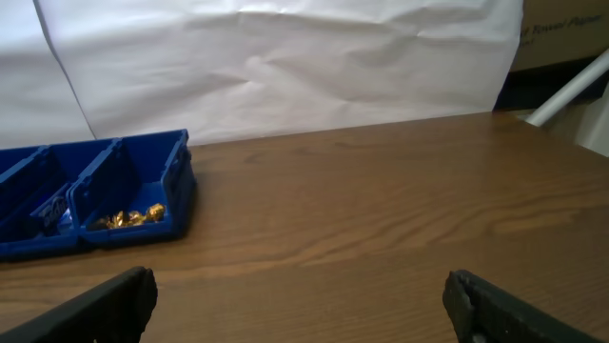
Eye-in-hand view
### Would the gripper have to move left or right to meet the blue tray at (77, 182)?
Left

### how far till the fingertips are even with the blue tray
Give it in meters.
0.212 meters

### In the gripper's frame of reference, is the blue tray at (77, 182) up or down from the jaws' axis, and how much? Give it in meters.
Down 0.092 meters

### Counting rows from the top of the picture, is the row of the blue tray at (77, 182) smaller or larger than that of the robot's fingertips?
Smaller

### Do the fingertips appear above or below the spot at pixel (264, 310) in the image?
Above

